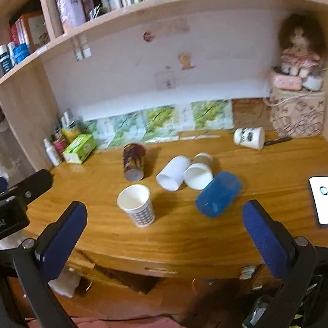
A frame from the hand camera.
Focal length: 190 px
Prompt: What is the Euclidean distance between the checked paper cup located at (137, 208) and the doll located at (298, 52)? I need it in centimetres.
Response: 64.0 centimetres

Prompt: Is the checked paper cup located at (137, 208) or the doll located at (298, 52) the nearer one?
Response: the checked paper cup

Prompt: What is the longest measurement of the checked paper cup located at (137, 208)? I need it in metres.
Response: 0.100 metres

